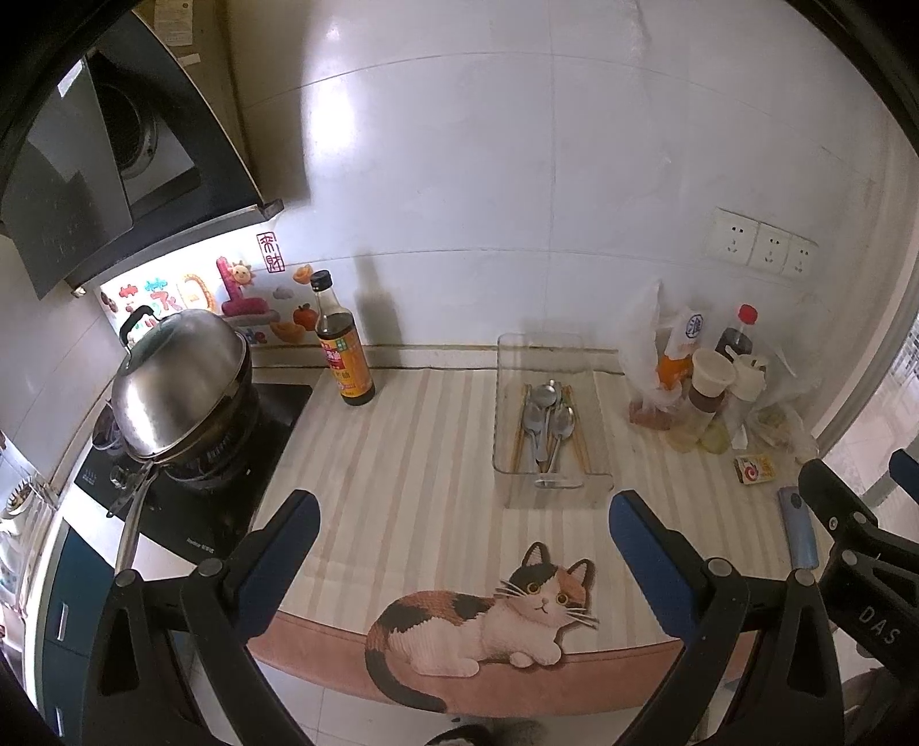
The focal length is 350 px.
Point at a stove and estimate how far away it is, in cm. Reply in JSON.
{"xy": [217, 505], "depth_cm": 45.7}
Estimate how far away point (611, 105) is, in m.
0.308
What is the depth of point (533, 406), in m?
0.576
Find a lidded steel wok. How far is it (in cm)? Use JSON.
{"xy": [178, 384], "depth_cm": 38.5}
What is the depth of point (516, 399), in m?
0.591
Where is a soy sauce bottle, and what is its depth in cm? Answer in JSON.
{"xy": [342, 345], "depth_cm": 51.0}
